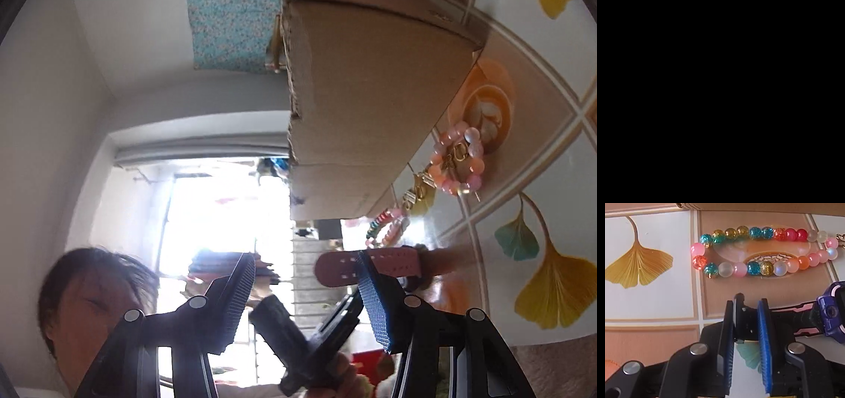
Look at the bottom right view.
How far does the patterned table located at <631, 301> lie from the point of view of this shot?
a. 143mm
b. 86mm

a. 143mm

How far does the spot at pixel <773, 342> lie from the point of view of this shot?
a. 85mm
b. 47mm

a. 85mm

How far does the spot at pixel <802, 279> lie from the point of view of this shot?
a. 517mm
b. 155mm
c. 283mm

b. 155mm

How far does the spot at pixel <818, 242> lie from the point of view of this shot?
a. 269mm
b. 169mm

b. 169mm

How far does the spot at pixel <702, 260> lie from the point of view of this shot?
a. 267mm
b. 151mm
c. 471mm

b. 151mm

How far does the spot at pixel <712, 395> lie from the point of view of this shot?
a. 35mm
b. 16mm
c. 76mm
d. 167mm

c. 76mm

